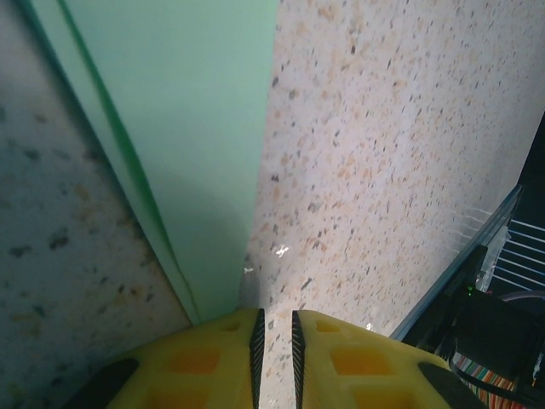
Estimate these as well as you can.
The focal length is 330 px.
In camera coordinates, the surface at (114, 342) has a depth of 6.3 centimeters.
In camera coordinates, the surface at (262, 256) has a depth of 8.8 centimeters.
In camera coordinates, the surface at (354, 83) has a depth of 9.3 centimeters.
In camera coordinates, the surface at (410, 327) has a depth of 25.5 centimeters.
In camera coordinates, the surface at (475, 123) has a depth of 20.0 centimeters.
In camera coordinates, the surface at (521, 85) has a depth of 26.5 centimeters.
